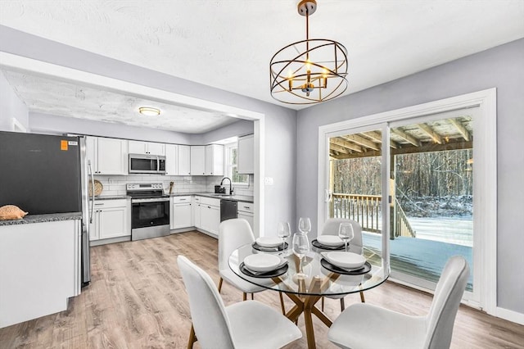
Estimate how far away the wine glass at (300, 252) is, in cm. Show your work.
Opposite edges: (300, 232), (300, 277)
Physical size ≈ 29.2 cm
Apparent size = 277 - 232 = 45 px
Focal length ≈ 240 px
Distance from the camera = focal length × physical size / apparent size = 240 × 29.2 / 45 = 155.7 cm
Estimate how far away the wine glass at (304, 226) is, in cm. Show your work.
Opposite edges: (306, 217), (306, 234)
Physical size ≈ 13.6 cm
Apparent size = 234 - 217 = 17 px
Distance from the camera = focal length × physical size / apparent size = 240 × 13.6 / 17 = 192.0 cm
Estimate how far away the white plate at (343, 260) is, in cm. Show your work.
Opposite edges: (323, 258), (366, 258)
Physical size ≈ 28.0 cm
Apparent size = 366 - 323 = 43 px
Distance from the camera = focal length × physical size / apparent size = 240 × 28.0 / 43 = 156.3 cm
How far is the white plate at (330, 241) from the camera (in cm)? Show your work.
Opposite edges: (317, 240), (343, 241)
Physical size ≈ 22.2 cm
Apparent size = √((343 - 317)² + (241 - 240)²) = 26 px
Distance from the camera = focal length × physical size / apparent size = 240 × 22.2 / 26 = 204.9 cm
